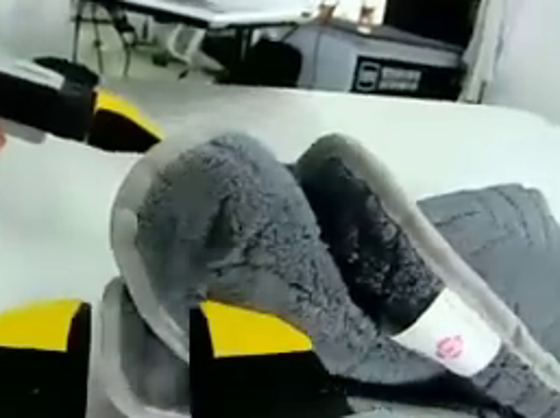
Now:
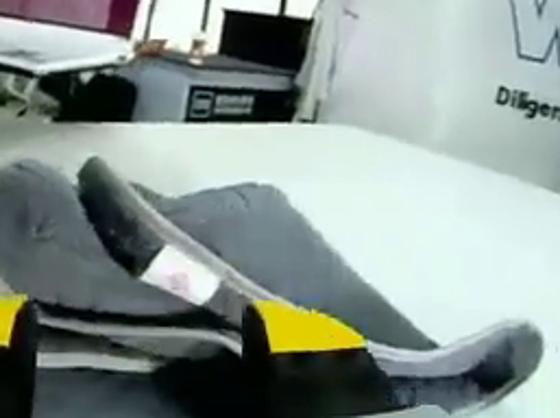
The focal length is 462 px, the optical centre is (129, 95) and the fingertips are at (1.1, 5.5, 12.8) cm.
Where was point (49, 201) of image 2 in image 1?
[260, 201]
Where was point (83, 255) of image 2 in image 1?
[305, 291]
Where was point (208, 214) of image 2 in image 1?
[481, 235]
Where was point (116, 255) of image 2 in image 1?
[357, 295]
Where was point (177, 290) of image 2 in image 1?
[443, 357]
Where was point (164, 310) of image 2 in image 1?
[404, 376]
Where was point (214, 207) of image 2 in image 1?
[485, 223]
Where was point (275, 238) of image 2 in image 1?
[549, 275]
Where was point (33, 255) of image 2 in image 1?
[226, 286]
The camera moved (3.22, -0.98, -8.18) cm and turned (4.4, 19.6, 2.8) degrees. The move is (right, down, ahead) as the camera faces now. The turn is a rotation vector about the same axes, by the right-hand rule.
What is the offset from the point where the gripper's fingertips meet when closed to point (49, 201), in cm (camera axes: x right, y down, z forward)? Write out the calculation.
Same point in image 1: (260, 201)
Lens distortion: too large to triangulate
Depth ≈ 21.6 cm
Right of the camera ≈ -3.9 cm
Down from the camera ≈ 5.1 cm
Offset = (right, down, depth) - fingertips = (-3.9, 5.1, 21.6) - (1.1, 5.5, 12.8) = (-5.0, -0.4, 8.8) cm
Is that point where the fingertips would close? no
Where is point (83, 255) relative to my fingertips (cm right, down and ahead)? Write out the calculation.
Same point in image 1: (305, 291)
Lens distortion: too large to triangulate
Depth ≈ 20.7 cm
Right of the camera ≈ -2.1 cm
Down from the camera ≈ 7.5 cm
Offset = (right, down, depth) - fingertips = (-2.1, 7.5, 20.7) - (1.1, 5.5, 12.8) = (-3.2, 2.0, 7.9) cm
Is that point where the fingertips would close? no
